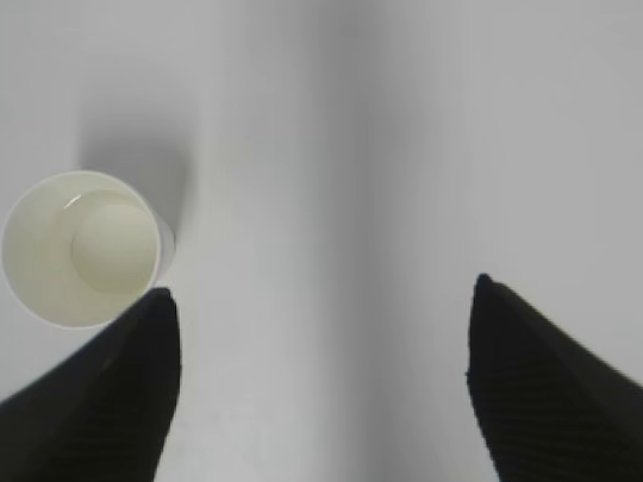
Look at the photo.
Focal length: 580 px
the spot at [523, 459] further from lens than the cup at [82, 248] no
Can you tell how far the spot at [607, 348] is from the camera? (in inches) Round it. 15 in
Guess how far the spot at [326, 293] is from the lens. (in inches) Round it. 15 in
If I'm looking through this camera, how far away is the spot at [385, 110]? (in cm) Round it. 38 cm
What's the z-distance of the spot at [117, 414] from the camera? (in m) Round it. 0.09 m
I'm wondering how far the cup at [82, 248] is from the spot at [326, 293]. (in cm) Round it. 15 cm
